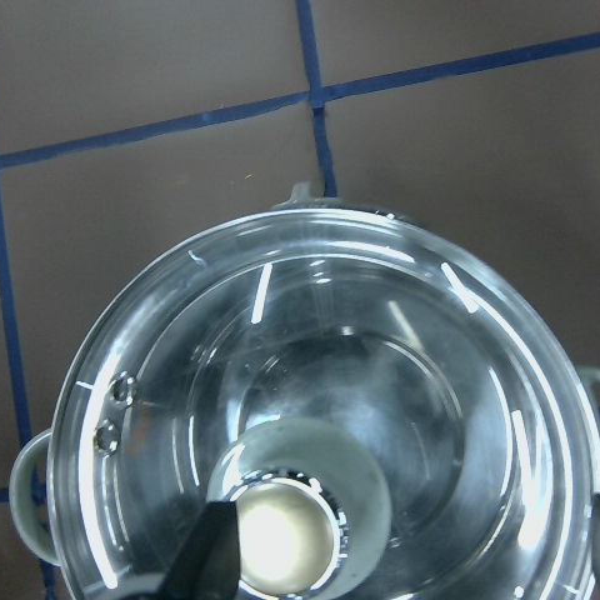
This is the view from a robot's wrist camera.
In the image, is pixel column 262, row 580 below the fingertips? yes
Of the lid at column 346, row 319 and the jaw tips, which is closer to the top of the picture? the lid at column 346, row 319
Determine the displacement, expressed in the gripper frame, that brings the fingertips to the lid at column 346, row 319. 2.4 centimeters to the left, 2.9 centimeters up, 16.6 centimeters forward
